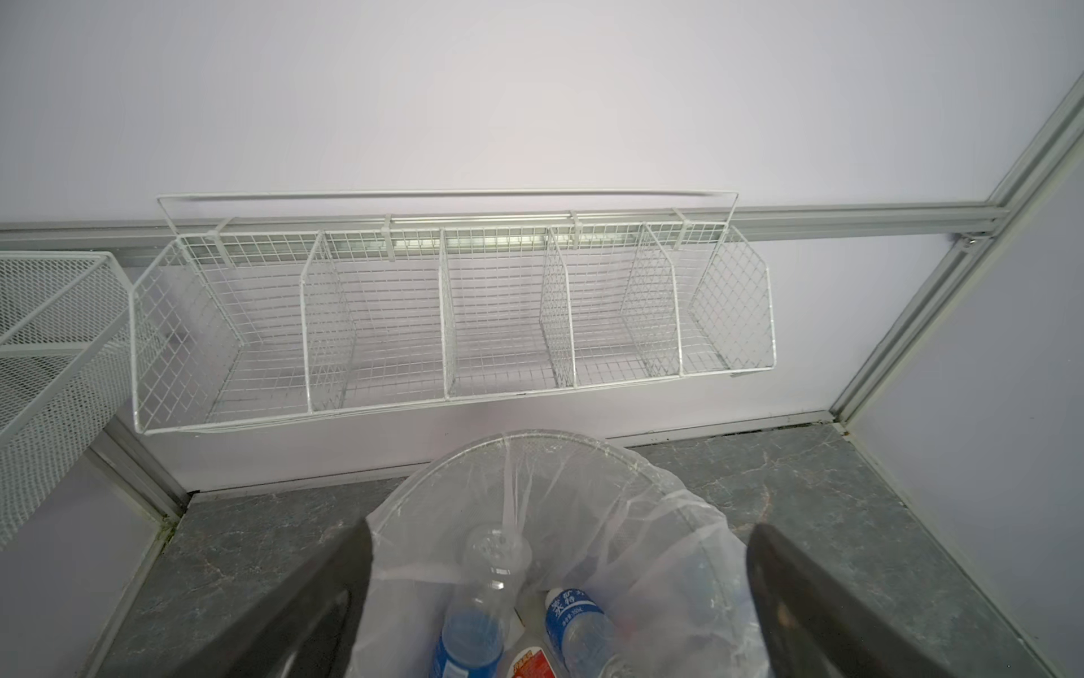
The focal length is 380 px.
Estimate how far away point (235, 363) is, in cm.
46.1
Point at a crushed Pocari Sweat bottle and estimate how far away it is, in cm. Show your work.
Location: (566, 622)
Endpoints: (555, 650), (612, 625)
Apparent size = sqrt((612 - 555)^2 + (650 - 625)^2) = 62 px
Actual size: about 6.5 cm
Depth = focal length * actual size / apparent size = 380 * 6.5 / 62 = 39.8 cm
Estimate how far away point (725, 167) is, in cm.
43.0
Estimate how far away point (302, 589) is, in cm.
7.3
